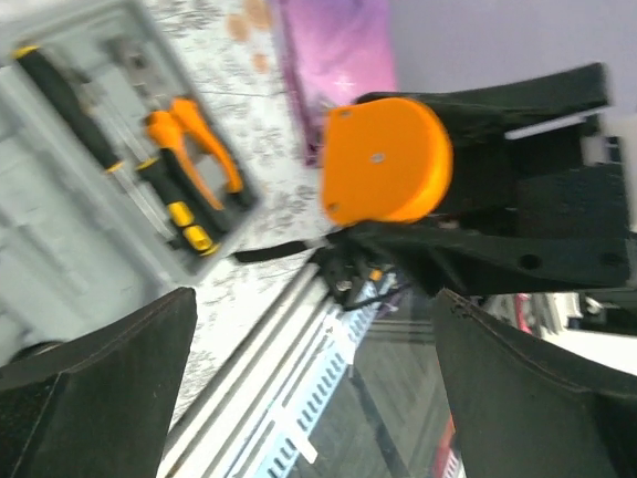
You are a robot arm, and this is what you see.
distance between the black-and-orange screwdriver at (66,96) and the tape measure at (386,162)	8.2 in.
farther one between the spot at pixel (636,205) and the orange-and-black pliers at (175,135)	The orange-and-black pliers at (175,135).
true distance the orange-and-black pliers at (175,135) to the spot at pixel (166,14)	4.5 in.
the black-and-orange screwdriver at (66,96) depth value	10.5 in.
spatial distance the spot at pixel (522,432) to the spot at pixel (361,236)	4.6 in.
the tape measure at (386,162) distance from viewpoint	7.4 in.
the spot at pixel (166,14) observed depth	14.1 in.
